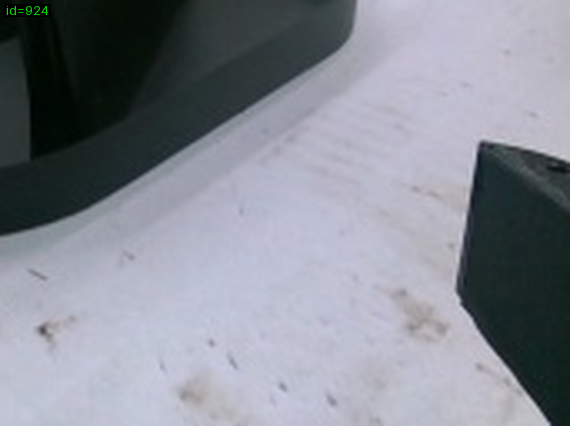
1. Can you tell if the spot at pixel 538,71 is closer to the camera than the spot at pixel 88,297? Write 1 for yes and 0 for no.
0
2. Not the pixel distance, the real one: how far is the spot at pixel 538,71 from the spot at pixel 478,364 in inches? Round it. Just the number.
7
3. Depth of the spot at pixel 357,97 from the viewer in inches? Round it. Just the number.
13
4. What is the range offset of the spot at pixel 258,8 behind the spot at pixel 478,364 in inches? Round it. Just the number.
7
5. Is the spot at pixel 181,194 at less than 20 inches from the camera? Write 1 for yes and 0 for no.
1
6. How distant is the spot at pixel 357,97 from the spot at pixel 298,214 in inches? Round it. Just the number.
3
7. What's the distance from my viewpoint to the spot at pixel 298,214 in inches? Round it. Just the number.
11
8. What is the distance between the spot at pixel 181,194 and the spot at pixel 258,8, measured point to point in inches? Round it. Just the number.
6
